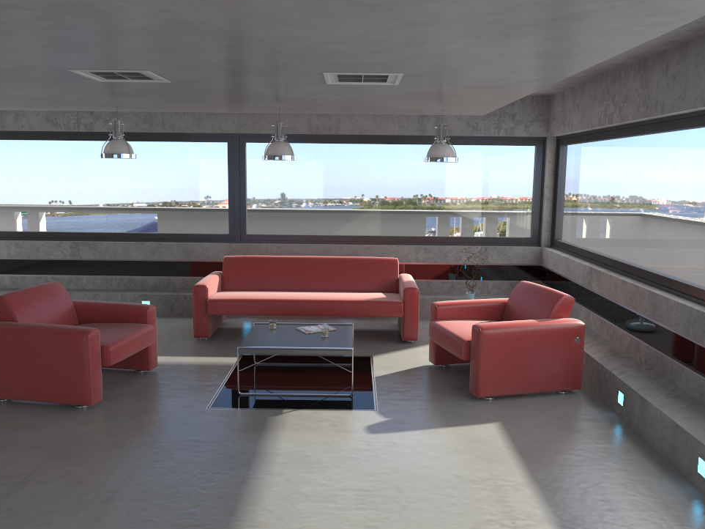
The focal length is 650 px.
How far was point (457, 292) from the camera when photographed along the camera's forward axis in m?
9.05

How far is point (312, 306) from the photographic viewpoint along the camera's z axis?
7.36 metres

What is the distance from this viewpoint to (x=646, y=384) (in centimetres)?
520

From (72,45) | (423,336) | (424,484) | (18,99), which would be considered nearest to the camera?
(72,45)

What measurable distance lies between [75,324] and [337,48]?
4.06 metres

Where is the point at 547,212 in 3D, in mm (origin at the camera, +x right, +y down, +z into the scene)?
(2674, -716, 8891)

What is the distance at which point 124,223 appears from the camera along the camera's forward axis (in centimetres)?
909

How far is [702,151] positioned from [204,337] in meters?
5.36

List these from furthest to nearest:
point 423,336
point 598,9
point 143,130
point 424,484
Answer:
1. point 143,130
2. point 423,336
3. point 424,484
4. point 598,9

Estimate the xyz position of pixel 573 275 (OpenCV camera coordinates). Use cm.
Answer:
(260, 13, 765)

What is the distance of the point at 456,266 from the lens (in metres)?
9.00

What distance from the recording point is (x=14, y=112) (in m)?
8.74

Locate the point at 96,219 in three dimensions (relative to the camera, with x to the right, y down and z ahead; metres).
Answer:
(-3.59, -0.63, 9.09)

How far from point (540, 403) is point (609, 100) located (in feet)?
10.5

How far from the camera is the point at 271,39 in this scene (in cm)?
346

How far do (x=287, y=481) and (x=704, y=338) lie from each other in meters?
3.18

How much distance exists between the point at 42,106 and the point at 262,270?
10.2ft

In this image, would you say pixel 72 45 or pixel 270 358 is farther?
pixel 270 358

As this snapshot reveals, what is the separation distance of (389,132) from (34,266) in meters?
5.24

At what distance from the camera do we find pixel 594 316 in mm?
6972

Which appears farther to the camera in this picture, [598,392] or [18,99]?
[18,99]

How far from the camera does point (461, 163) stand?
29.4 ft
